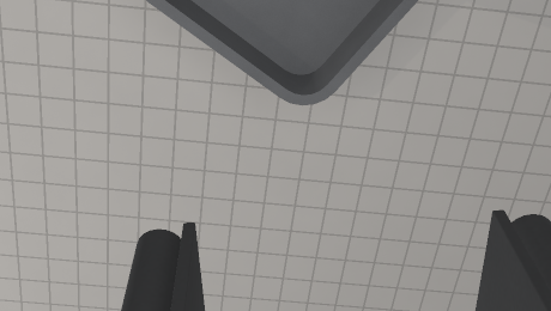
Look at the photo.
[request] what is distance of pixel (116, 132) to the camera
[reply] Approx. 42.0 centimetres
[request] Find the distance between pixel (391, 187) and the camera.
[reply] Approx. 44.6 centimetres
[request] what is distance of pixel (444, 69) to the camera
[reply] Approx. 40.5 centimetres
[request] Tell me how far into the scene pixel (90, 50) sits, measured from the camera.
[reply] Approx. 39.2 centimetres
